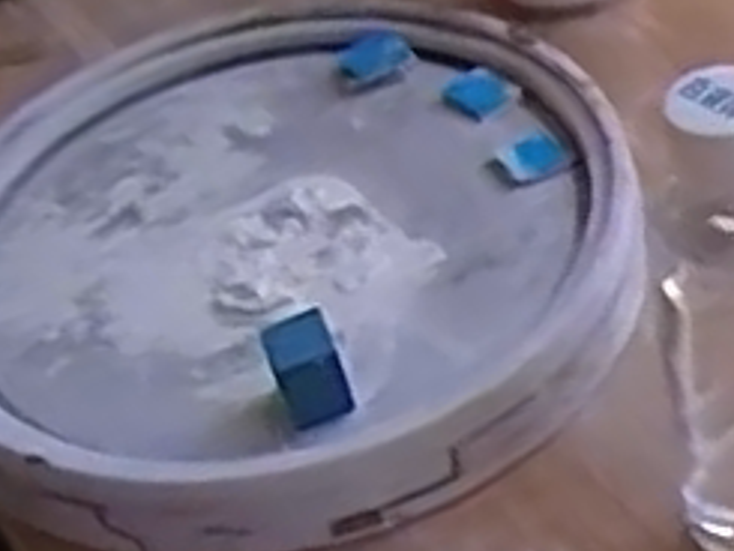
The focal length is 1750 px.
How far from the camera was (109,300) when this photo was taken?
720mm

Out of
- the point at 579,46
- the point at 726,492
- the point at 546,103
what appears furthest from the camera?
the point at 579,46

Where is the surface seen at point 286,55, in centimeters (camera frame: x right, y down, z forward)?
(-3.8, -10.3, 82.0)

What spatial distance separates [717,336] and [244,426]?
18.6cm

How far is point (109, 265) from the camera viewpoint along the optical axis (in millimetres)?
739

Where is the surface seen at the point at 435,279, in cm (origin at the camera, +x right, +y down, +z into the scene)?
(2.7, 0.2, 69.7)

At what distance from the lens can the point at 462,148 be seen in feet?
2.478

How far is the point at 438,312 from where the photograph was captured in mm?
683

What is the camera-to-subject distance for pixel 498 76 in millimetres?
777

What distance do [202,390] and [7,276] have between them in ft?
0.396

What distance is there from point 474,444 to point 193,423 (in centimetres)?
10.9

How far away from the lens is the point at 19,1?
95.1cm

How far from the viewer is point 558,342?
642mm

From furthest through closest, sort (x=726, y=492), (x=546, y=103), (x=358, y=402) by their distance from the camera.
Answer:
(x=546, y=103)
(x=358, y=402)
(x=726, y=492)

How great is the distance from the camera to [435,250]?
70.8cm

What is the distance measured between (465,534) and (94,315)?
0.183 m

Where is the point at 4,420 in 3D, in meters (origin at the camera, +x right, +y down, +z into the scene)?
(-0.133, 0.053, 0.664)

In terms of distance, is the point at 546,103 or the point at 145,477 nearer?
the point at 145,477

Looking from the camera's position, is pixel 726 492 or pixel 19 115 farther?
pixel 19 115

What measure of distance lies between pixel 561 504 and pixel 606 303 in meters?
0.086

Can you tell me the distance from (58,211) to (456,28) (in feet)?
0.641

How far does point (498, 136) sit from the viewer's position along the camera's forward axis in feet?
2.472
